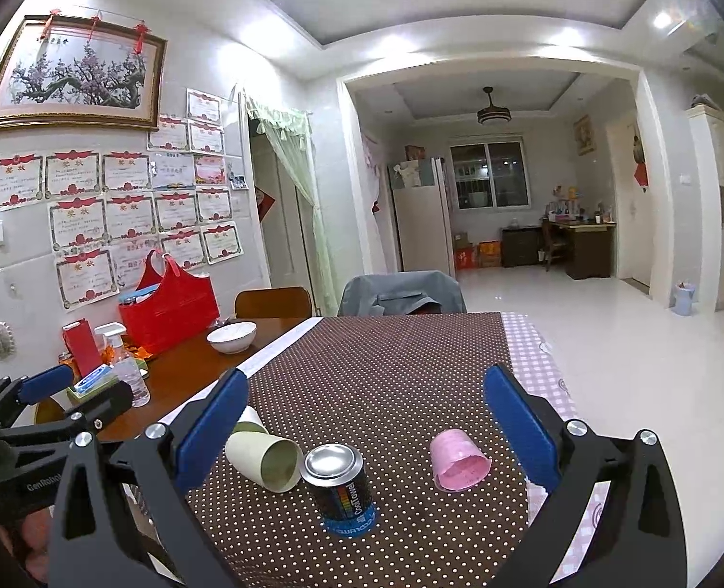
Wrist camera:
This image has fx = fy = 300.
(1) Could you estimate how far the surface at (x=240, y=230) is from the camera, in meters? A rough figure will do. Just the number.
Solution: 1.6
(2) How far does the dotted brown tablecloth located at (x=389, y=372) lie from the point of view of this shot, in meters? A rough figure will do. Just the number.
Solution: 0.6
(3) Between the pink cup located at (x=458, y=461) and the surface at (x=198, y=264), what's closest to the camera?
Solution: pink cup located at (x=458, y=461)
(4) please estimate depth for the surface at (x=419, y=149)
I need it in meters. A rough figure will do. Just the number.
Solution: 3.9
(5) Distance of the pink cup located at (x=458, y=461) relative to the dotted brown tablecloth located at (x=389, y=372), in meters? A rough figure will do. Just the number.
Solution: 0.3
